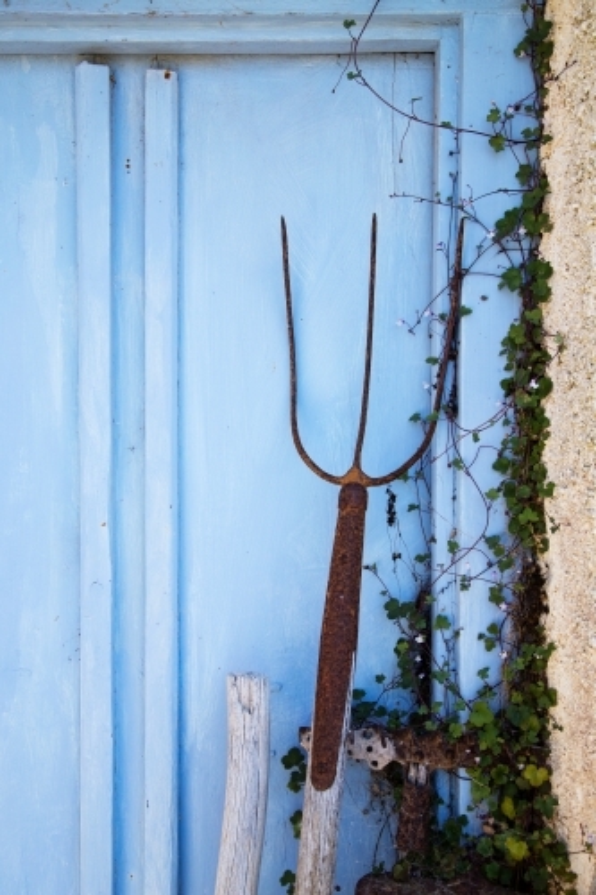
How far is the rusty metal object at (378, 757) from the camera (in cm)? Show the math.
Edges: (301, 746), (477, 746)
Physical span ≈ 38.5 cm
Span in pixels = 477 - 301 = 176 px
Focal length ≈ 960 px
Distance from the camera = focal length × physical span / span in pixels = 960 × 38.5 / 176 = 210.0 cm
